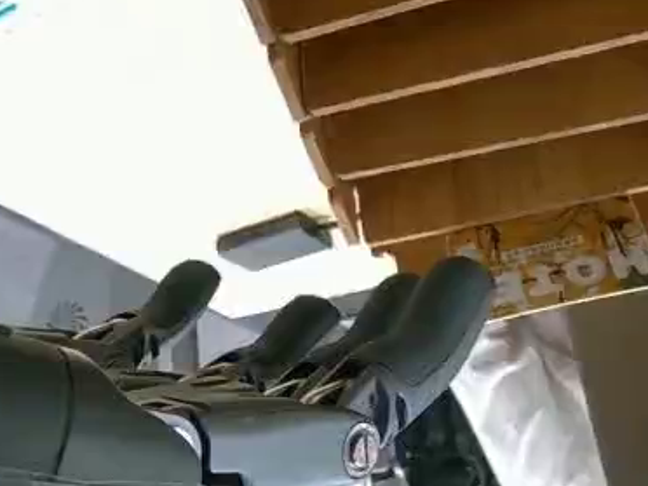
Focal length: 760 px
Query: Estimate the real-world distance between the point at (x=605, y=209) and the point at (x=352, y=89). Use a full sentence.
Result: In the real scene, the point at (x=605, y=209) and the point at (x=352, y=89) are separated by 8.1cm, point to point.
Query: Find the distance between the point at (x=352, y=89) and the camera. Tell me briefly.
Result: The point at (x=352, y=89) sits 19.4cm from the camera.
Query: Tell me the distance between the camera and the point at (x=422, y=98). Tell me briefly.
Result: The point at (x=422, y=98) is at a depth of 21.1cm.
